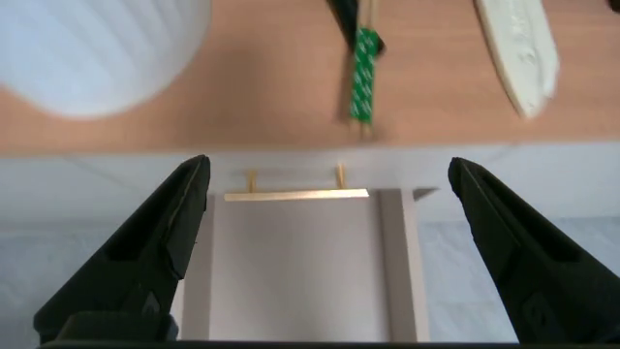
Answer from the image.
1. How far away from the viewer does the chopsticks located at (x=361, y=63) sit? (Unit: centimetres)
The chopsticks located at (x=361, y=63) sits about 23.3 centimetres away.
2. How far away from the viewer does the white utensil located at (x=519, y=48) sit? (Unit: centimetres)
The white utensil located at (x=519, y=48) sits about 24.3 centimetres away.
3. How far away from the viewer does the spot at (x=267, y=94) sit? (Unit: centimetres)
The spot at (x=267, y=94) sits about 23.9 centimetres away.
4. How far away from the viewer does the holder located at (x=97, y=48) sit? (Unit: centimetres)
The holder located at (x=97, y=48) sits about 16.5 centimetres away.
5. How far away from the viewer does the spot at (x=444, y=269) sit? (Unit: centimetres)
The spot at (x=444, y=269) sits about 97.7 centimetres away.
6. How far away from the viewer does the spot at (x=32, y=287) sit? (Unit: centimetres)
The spot at (x=32, y=287) sits about 94.1 centimetres away.
